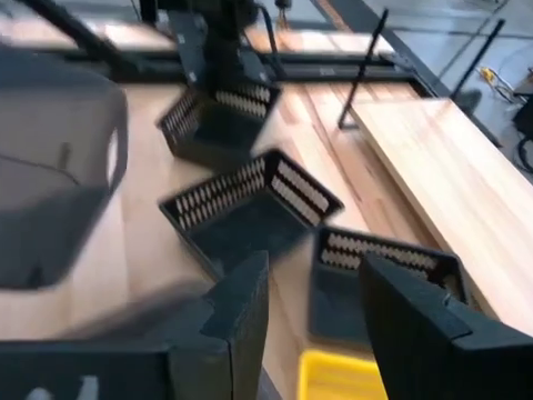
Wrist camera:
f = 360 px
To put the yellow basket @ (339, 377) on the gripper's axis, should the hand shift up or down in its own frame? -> It's down in the gripper's frame.
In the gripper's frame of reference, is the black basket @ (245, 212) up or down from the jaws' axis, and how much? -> You'd move 0.104 meters down.
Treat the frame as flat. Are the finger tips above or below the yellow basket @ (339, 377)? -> The finger tips appear above the yellow basket @ (339, 377) in the frame.
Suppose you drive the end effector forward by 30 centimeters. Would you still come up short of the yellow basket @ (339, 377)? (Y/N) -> N
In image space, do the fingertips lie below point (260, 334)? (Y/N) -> N.
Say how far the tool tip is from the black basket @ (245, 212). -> Around 0.316 meters, I'd say.
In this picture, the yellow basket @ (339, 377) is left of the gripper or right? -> I'd say right.
